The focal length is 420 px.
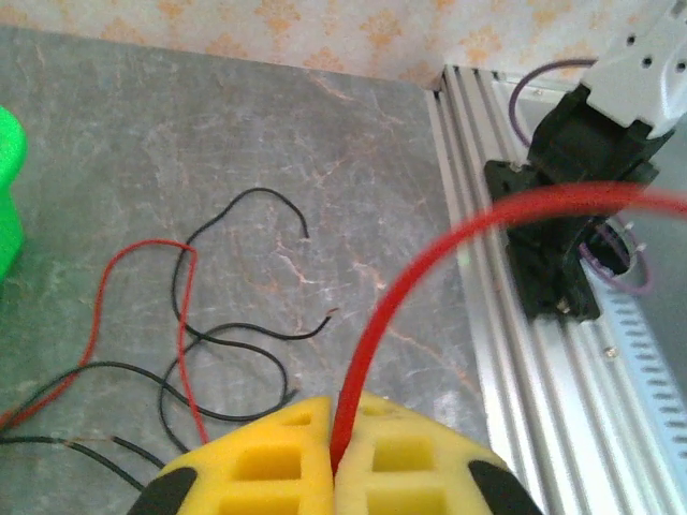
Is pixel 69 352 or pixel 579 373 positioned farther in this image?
pixel 579 373

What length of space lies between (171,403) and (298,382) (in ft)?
0.282

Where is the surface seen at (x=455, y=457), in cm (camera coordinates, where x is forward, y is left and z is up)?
(6.4, -1.8, -3.0)

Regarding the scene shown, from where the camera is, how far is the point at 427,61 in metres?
0.609

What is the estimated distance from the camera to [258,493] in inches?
2.31

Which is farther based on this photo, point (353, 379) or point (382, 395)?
point (382, 395)

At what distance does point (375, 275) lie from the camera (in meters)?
0.366

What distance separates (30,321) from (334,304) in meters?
0.220

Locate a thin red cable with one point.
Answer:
(429, 258)

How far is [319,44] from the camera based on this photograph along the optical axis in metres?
0.591

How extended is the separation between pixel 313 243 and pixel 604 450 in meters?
0.274

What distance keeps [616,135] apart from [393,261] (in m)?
0.191

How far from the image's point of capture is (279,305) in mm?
334

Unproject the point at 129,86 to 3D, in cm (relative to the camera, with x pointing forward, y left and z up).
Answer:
(47.6, 23.8, 19.6)

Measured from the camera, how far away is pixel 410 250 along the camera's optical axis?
38.9cm

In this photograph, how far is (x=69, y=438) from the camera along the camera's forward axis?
0.257m

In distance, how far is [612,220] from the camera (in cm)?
45.3

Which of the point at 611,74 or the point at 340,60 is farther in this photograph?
the point at 340,60
